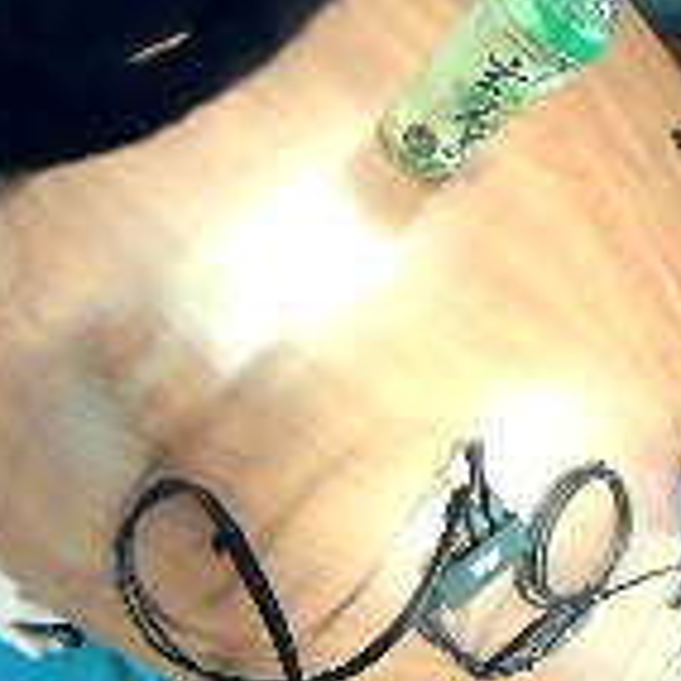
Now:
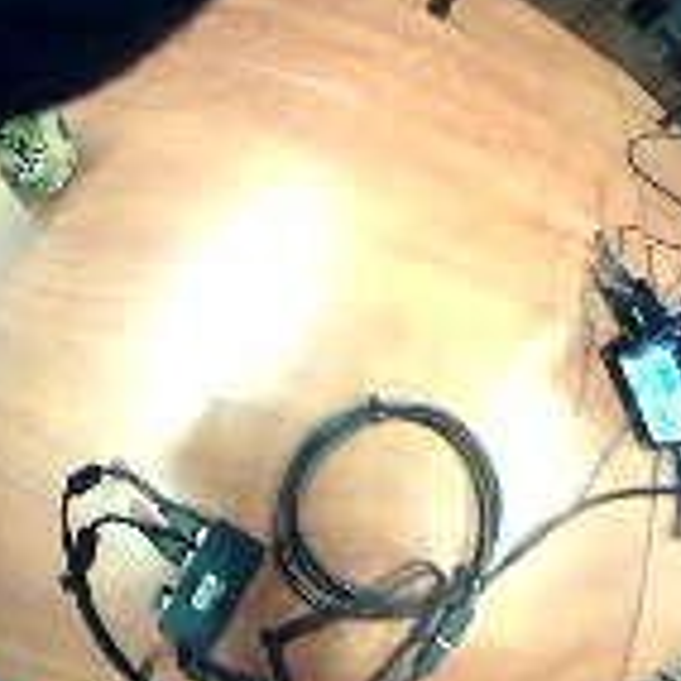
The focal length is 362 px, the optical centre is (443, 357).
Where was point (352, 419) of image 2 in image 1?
[589, 474]
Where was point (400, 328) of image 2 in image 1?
[620, 417]
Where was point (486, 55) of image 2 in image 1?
out of view
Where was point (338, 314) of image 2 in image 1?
[598, 395]
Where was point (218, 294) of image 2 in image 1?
[546, 352]
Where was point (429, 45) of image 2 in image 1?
[670, 177]
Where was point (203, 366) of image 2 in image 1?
[527, 406]
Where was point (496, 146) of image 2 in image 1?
out of view
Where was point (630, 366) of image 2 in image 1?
out of view
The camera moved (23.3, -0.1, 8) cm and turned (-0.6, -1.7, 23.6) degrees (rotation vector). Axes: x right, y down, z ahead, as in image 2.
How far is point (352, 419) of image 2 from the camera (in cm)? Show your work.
Same point in image 1: (589, 474)
Lens distortion: too large to triangulate
Depth by eye ≈ 22.4 cm
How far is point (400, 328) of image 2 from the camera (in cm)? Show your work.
Same point in image 1: (620, 417)
Lens distortion: too large to triangulate
Depth by eye ≈ 26.3 cm
